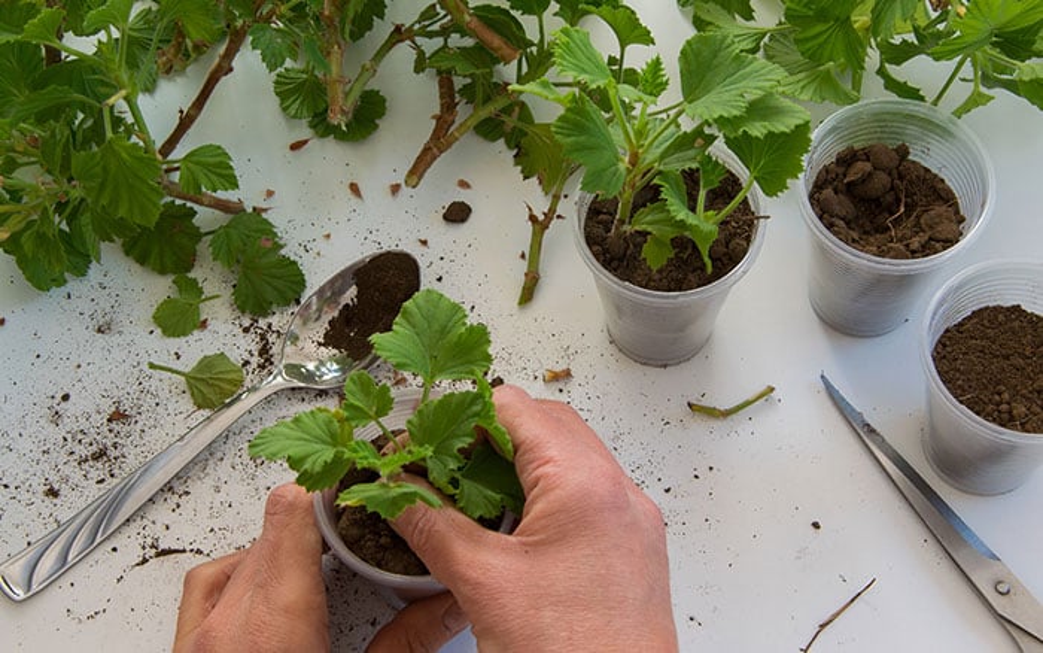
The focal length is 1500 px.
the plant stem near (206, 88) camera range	63.0 centimetres
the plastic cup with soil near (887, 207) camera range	58.7 centimetres
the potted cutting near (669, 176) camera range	52.0 centimetres
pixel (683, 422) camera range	59.0 centimetres
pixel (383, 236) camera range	62.8 centimetres
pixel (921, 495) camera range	56.5 centimetres
